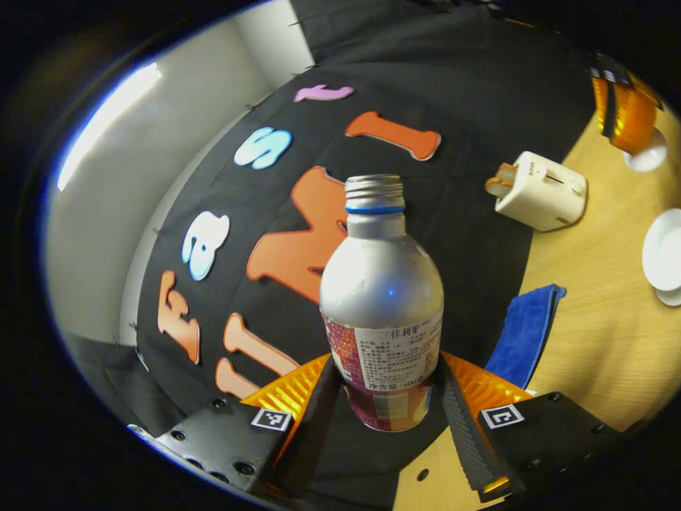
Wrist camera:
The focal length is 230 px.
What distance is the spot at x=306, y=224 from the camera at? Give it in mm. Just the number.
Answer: 536
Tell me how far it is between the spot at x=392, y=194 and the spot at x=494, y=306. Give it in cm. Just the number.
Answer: 49.2
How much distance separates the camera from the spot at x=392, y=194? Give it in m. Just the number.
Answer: 0.086
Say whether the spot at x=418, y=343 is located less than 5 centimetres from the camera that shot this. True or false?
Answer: False.
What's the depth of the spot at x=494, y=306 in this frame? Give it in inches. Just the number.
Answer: 16.4
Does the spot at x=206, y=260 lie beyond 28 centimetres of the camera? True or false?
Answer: True.
